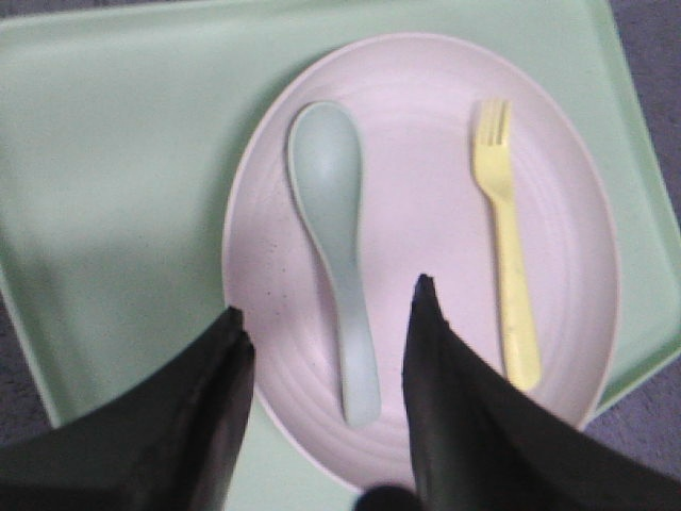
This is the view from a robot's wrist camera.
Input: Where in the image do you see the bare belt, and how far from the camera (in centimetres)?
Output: I don't see the bare belt anywhere in the frame.
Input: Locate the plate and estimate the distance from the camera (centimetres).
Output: (426, 213), 28 centimetres
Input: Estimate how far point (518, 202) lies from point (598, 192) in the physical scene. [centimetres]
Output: Straight line: 4 centimetres.
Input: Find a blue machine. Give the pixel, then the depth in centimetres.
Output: I don't see a blue machine.
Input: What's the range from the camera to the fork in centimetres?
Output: That's 29 centimetres.
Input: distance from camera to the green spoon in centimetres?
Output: Maybe 25 centimetres.
